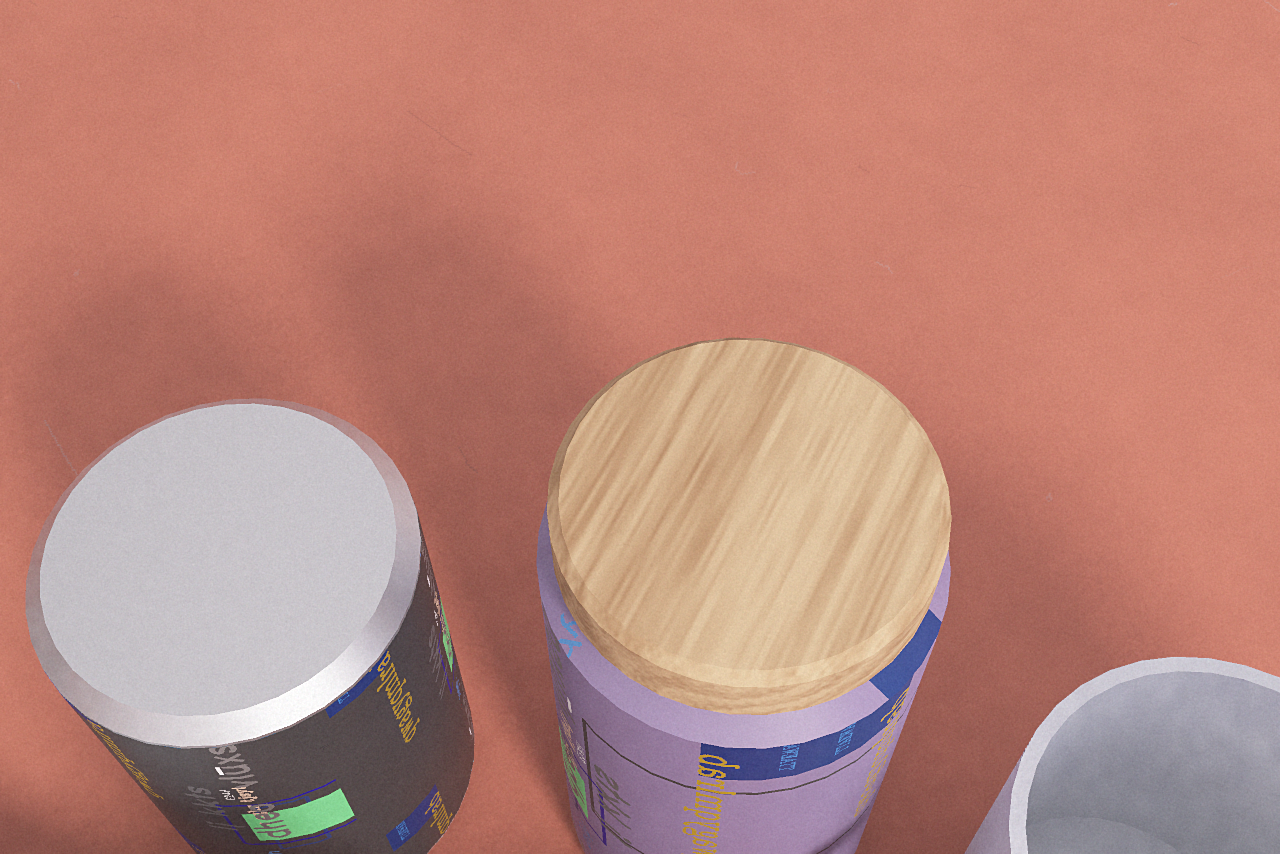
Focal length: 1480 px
**Question:** Of the point at (952,485) and the can at (258,632), is the latter farther from the camera? (Y/N)
**Answer:** N

**Question:** Not the pixel distance, the real one: how far is the jar at (738,598) from the can at (258,632) in m?
**Answer:** ~0.092 m

**Question:** From where this photo was taken, how far away is the jar at (738,598) in m?
**Answer:** ~0.231 m

**Question:** Which one's further back, the point at (213,427) or the point at (140,119)?
**Answer:** the point at (140,119)

**Question:** The point at (294,431) vs the point at (796,626): is the first one farther from the camera? (Y/N)
**Answer:** Y

**Question:** distance camera the point at (451,623)
(Unit: m)
**Answer:** ~0.388 m

**Question:** the depth at the point at (554,441) in m?
**Answer:** ~0.419 m

**Question:** Roughly how far is the point at (213,427) from the point at (554,441) in the actual scene in m?
**Answer:** ~0.142 m

